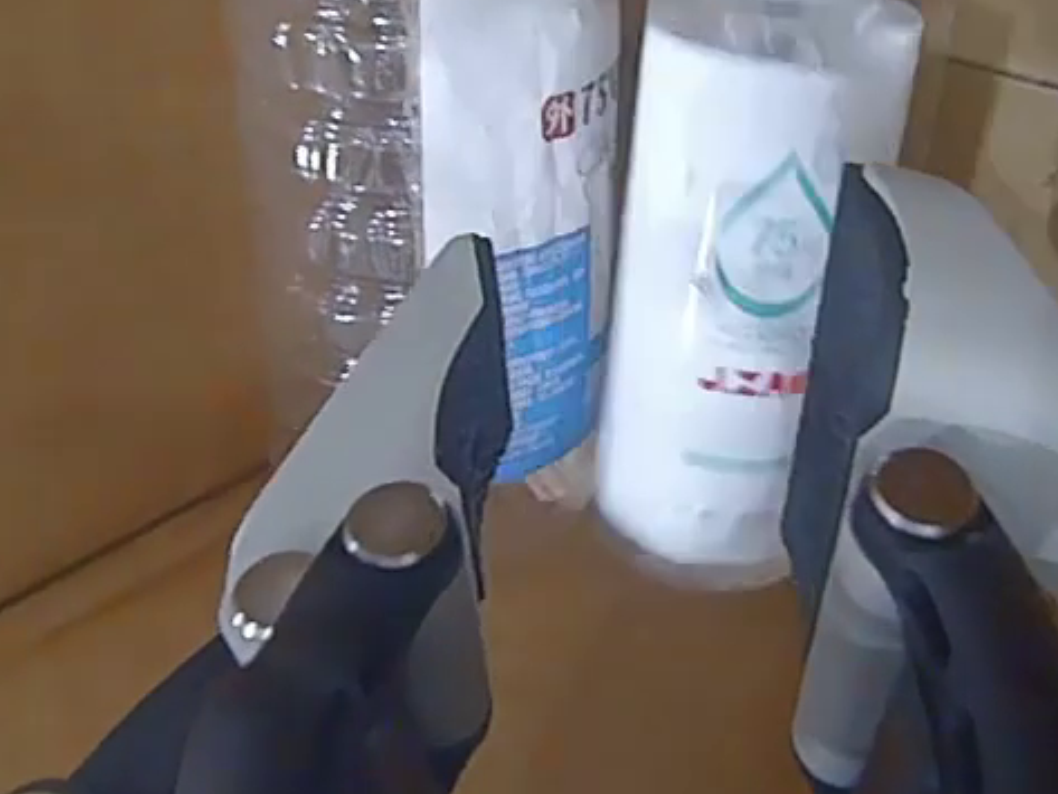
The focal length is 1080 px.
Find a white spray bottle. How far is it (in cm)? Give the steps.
Location: (781, 54)
Endpoints: (639, 76), (902, 129)
Apparent size = √((902 − 639)² + (129 − 76)²) = 268 px
Real size ≈ 3.7 cm
Depth = focal length × real size ÷ apparent size = 1080 × 3.7 ÷ 268 = 14.9 cm
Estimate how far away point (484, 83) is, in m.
0.162
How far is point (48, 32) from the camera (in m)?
0.169
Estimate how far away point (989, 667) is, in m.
0.072
